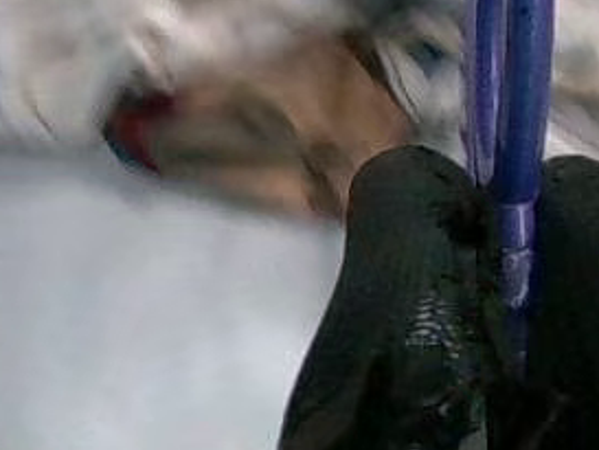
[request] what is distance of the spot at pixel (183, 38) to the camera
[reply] 30.8 cm
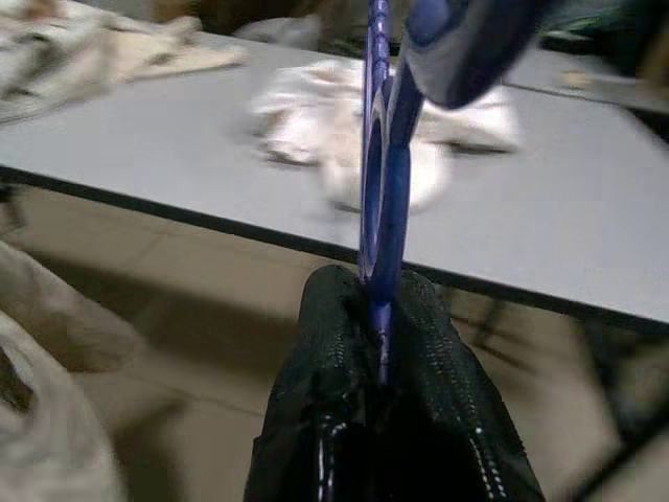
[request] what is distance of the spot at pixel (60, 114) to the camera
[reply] 50.7 cm
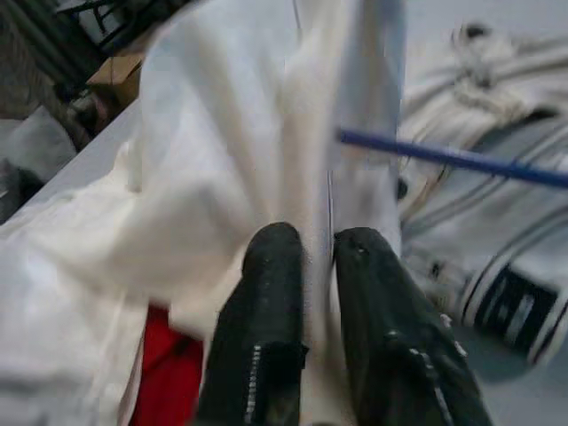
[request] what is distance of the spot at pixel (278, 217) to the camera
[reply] 10.3 cm
